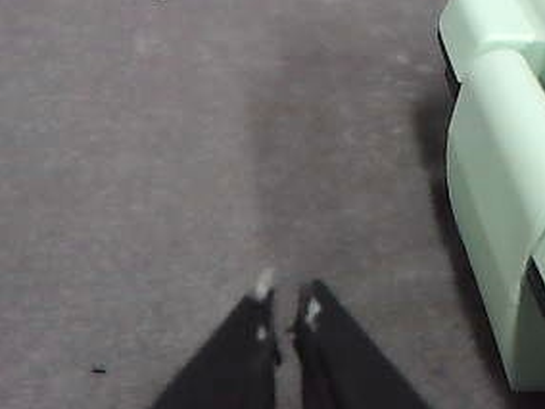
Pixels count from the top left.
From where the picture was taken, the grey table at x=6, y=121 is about 34.9 cm away.
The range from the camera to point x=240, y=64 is 39.4 cm.
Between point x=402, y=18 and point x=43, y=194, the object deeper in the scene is point x=402, y=18.
